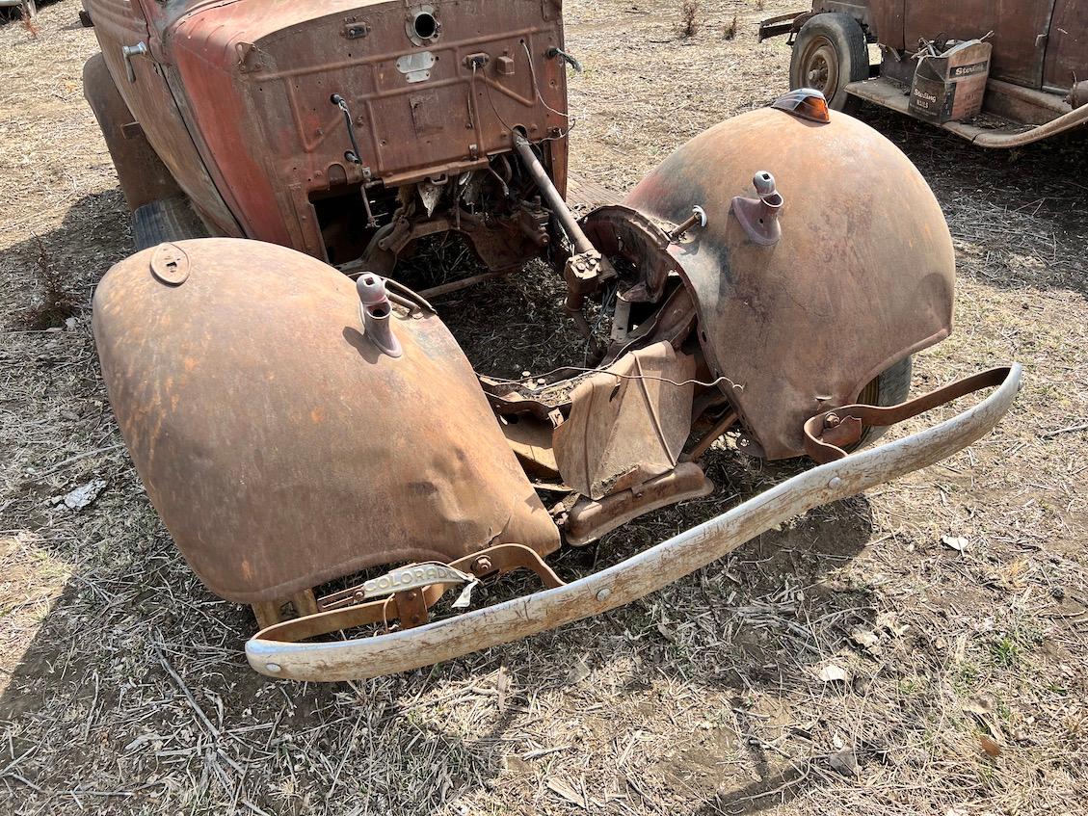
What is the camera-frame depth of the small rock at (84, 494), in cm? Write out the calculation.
Edge pixels: (64, 505), (106, 482)
True size parallel to the image plane: about 20.5 cm
Size in the image = sqrt((106 - 64)^2 + (505 - 482)^2) = 48 px
Focal length: about 780 px
Depth = focal length * true size / size in the image = 780 * 20.5 / 48 = 333.1 cm
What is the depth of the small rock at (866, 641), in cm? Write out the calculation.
Edge pixels: (852, 631), (882, 651)
True size parallel to the image plane: about 11.8 cm
Size in the image = sqrt((882 - 852)^2 + (651 - 631)^2) = 36 px
Depth = focal length * true size / size in the image = 780 * 11.8 / 36 = 255.7 cm
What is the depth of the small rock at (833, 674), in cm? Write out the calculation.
Edge pixels: (817, 674), (848, 673)
True size parallel to the image plane: about 9.9 cm
Size in the image = sqrt((848 - 817)^2 + (674 - 673)^2) = 31 px
Depth = focal length * true size / size in the image = 780 * 9.9 / 31 = 249.1 cm
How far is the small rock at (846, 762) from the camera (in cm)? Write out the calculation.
Edge pixels: (829, 762), (857, 762)
True size parallel to the image plane: about 8.1 cm
Size in the image = 857 - 829 = 28 px
Depth = focal length * true size / size in the image = 780 * 8.1 / 28 = 225.6 cm
